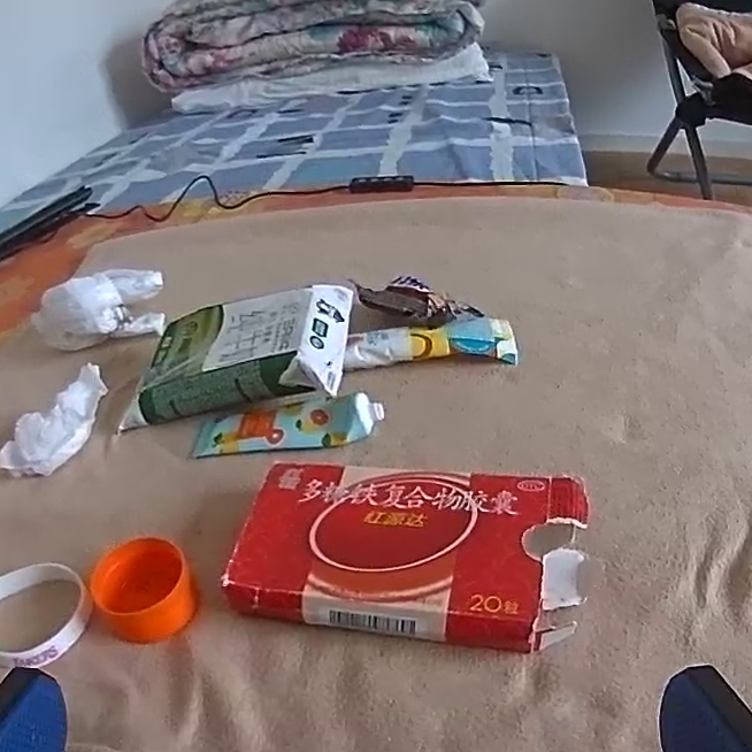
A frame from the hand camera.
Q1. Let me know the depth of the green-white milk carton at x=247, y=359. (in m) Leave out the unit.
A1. 0.400

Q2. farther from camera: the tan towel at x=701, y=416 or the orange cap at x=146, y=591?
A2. tan towel

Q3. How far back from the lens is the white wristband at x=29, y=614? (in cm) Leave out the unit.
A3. 32.0

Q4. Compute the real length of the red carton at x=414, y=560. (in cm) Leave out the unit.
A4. 15.4

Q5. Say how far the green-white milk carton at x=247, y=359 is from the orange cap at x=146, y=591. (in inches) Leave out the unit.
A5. 5.9

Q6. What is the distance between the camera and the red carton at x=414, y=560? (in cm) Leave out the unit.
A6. 29.1

